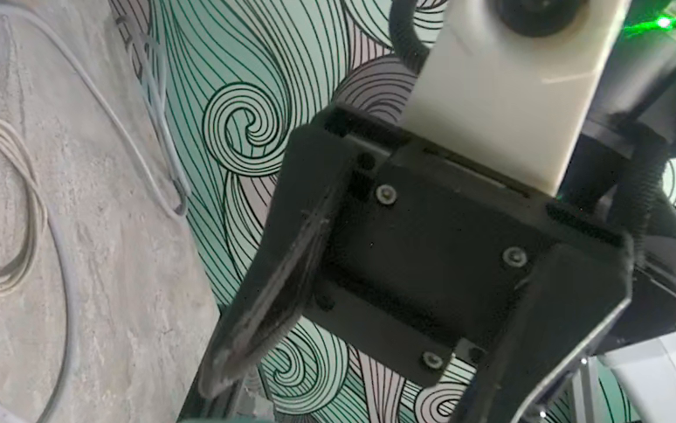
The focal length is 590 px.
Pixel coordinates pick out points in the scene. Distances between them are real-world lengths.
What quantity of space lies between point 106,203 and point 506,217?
1.372ft

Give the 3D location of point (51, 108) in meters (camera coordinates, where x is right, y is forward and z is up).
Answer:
(-0.237, 0.450, 0.079)

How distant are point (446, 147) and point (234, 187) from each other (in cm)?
56.4

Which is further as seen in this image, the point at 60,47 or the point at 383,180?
the point at 60,47

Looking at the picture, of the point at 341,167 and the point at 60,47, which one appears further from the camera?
the point at 60,47

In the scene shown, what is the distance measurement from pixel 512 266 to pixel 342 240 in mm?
53

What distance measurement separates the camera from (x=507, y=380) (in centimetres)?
16.0

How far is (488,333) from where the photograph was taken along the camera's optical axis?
8.01 inches

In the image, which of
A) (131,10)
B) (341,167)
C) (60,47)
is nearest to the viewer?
(341,167)

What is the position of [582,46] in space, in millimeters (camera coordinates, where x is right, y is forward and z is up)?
(58, 158, 38)

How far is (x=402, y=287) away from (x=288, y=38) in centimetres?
50.4

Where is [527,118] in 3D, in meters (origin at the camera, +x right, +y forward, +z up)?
(0.050, 0.176, 0.024)

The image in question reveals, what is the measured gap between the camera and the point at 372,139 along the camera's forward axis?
7.68 inches

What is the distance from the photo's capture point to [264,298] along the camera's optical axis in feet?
0.54

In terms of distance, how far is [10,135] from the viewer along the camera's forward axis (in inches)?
15.48

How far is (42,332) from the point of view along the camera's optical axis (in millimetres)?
395

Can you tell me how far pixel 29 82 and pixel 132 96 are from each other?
164mm

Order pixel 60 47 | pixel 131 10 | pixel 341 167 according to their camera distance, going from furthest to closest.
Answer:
pixel 131 10
pixel 60 47
pixel 341 167

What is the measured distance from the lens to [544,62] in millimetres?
164

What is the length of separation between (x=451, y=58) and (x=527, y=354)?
0.08m

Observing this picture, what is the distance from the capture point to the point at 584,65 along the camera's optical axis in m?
0.16

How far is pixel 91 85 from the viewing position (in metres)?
0.51
